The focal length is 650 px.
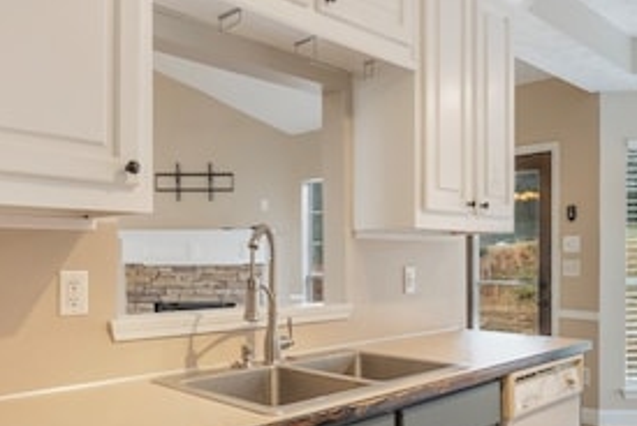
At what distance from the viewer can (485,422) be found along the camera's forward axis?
2058mm

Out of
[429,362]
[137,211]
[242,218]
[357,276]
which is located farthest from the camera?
[242,218]

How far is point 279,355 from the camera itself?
2.12 meters

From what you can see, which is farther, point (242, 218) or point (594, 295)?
point (242, 218)

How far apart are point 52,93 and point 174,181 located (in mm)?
6219

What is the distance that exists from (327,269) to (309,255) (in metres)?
5.81

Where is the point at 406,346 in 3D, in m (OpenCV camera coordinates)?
(0.36, 0.55, 2.59)

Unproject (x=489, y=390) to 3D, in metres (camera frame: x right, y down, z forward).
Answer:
(0.57, 0.59, 2.09)

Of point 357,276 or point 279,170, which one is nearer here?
point 357,276

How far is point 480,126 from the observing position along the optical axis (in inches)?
109

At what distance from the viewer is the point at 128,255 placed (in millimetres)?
7047

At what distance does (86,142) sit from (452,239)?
2118 mm

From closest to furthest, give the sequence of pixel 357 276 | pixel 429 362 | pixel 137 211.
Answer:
pixel 137 211 < pixel 429 362 < pixel 357 276

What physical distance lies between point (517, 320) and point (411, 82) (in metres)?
3.45

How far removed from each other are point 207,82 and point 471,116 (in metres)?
5.30

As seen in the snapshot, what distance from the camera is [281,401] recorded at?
2.07 metres

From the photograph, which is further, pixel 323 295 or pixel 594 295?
pixel 594 295

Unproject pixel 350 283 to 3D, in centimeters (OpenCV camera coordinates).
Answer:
(13, 30, 263)

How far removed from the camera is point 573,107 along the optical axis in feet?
16.7

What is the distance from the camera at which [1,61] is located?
134cm

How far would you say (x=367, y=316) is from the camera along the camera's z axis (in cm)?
268

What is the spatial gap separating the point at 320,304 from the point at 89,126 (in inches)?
51.2

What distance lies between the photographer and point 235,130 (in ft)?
26.2
